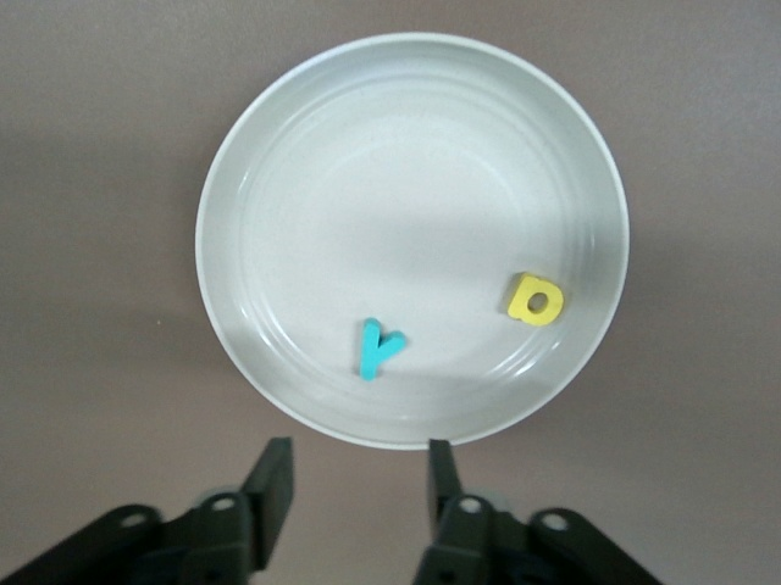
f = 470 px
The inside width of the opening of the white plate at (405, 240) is 7.6 in.
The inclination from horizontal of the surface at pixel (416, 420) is 27 deg.
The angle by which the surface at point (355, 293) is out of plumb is 89 deg.
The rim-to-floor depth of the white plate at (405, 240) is 0.8 in.
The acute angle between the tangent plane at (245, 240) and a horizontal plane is 29 deg.
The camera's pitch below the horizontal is 70 deg.
